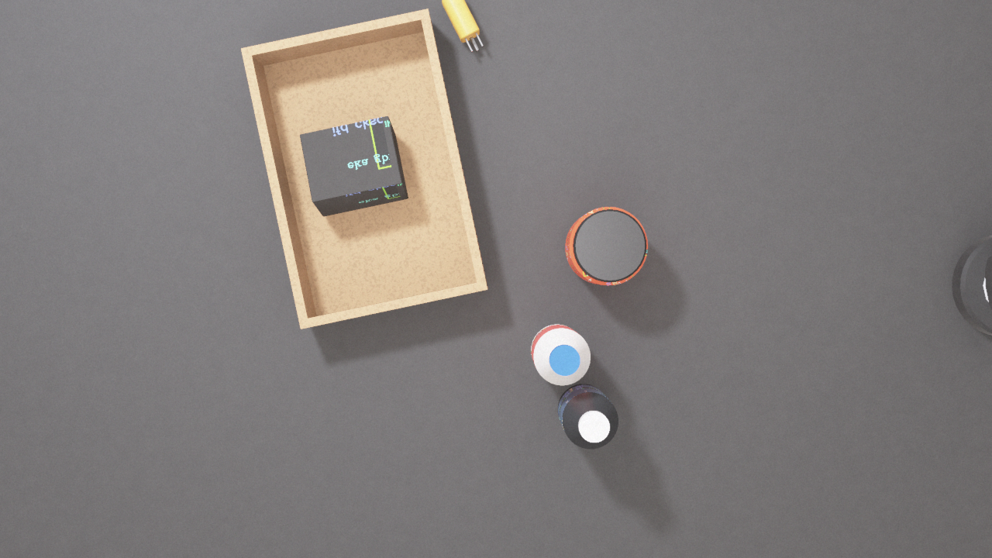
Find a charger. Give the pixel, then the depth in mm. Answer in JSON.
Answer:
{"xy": [463, 22], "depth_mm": 1467}

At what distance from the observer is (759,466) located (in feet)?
4.94

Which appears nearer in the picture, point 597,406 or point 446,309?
point 597,406

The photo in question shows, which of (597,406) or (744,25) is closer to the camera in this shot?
(597,406)

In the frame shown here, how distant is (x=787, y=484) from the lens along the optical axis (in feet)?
4.94

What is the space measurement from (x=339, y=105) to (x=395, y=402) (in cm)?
33.3

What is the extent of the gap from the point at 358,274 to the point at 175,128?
0.846 ft

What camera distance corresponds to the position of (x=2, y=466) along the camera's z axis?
59.26 inches

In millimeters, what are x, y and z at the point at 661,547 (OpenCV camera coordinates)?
(182, 296, 1506)

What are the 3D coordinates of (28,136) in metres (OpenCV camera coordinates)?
(-0.515, -0.157, 1.503)

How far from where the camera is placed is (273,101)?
4.921 feet

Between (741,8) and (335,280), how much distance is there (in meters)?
0.54

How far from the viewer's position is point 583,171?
4.933 ft

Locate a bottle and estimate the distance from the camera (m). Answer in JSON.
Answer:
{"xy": [587, 416], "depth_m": 1.332}

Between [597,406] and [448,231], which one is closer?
[597,406]

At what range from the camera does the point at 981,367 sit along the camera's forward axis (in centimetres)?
150.5

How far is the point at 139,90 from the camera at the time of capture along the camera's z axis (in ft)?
4.93

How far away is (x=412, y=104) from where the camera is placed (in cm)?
150.0

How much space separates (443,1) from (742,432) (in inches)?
22.51
